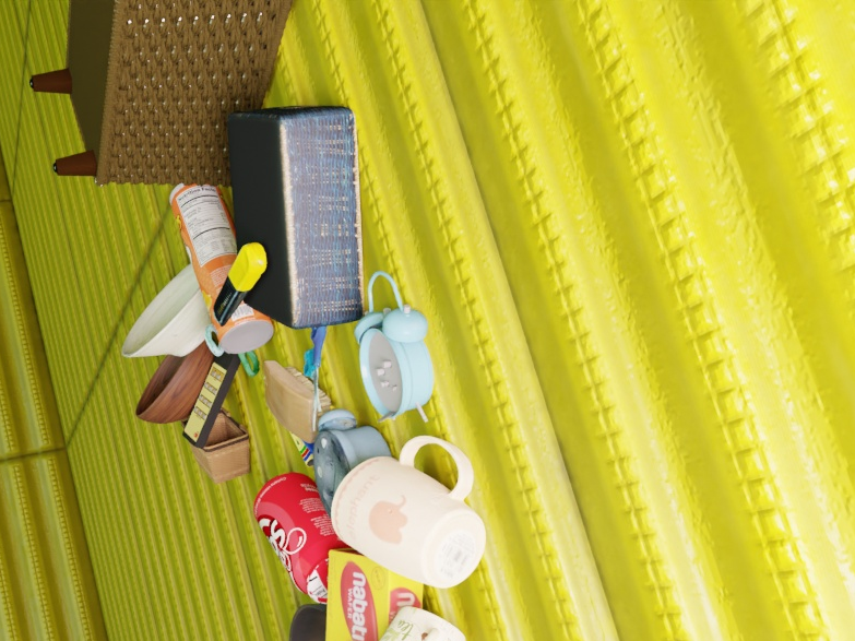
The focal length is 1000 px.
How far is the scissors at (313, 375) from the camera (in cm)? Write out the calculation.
Edges: (319, 326), (313, 430)
Physical size parallel to the image plane ≈ 9.9 cm
Size in the image = √((319 - 313)² + (430 - 326)²) = 104 px
Depth = focal length · physical size / size in the image = 1000 · 9.9 / 104 = 95.2 cm
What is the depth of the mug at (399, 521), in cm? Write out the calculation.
Edges: (331, 522), (483, 522)
Physical size parallel to the image plane ≈ 11.9 cm
Size in the image = 483 - 331 = 152 px
Depth = focal length · physical size / size in the image = 1000 · 11.9 / 152 = 78.3 cm
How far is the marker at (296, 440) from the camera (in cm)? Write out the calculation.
Edges: (292, 368), (305, 463)
Physical size parallel to the image plane ≈ 10.5 cm
Size in the image = √((305 - 292)² + (463 - 368)²) = 96 px
Depth = focal length · physical size / size in the image = 1000 · 10.5 / 96 = 109.4 cm
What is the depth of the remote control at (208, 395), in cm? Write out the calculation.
Edges: (231, 354), (192, 445)
Physical size parallel to the image plane ≈ 12.4 cm
Size in the image = √((231 - 192)² + (445 - 354)²) = 99 px
Depth = focal length · physical size / size in the image = 1000 · 12.4 / 99 = 125.3 cm
